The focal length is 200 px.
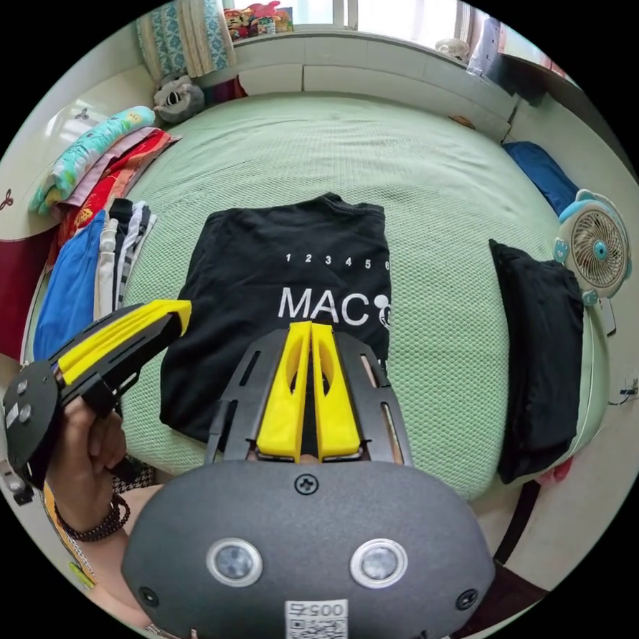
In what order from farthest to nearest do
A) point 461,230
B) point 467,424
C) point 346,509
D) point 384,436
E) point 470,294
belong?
point 461,230 → point 470,294 → point 467,424 → point 384,436 → point 346,509

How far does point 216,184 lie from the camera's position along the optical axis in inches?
12.96

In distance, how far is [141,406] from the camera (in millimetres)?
207

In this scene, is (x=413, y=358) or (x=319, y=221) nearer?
(x=413, y=358)

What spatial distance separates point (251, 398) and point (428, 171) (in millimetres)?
539

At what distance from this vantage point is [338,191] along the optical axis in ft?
1.018

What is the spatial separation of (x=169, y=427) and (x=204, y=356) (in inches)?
4.95

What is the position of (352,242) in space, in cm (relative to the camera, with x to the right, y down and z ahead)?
(4.4, -10.1, 25.4)

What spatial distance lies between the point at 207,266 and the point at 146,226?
0.218m

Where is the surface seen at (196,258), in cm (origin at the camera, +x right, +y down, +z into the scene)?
(-18.0, -9.2, 25.8)

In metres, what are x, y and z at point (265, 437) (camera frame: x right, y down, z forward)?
(-0.018, 0.040, 0.059)

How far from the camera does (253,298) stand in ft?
0.765

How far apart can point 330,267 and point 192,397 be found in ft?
0.757

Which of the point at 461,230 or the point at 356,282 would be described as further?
the point at 461,230

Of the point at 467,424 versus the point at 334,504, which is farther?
the point at 467,424

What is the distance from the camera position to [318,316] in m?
0.226

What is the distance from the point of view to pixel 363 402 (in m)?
0.072

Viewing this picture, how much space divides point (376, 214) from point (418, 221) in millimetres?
91

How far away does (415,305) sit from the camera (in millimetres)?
242

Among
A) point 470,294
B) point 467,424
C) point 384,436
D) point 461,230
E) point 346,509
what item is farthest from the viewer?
point 461,230

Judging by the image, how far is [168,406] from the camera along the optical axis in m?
0.189

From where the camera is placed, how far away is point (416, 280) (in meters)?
0.253

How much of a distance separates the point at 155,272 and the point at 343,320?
307mm
